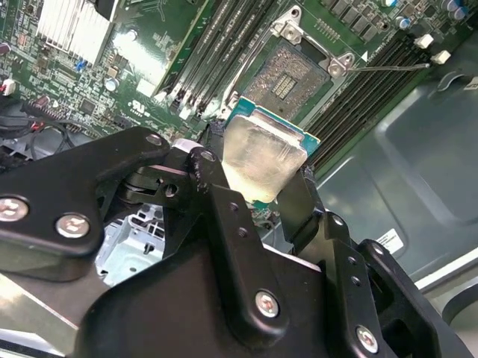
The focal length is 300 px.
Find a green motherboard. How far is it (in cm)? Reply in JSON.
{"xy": [168, 71], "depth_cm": 21.0}
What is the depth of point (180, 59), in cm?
21.4
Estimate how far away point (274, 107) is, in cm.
25.5
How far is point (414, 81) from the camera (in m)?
0.241
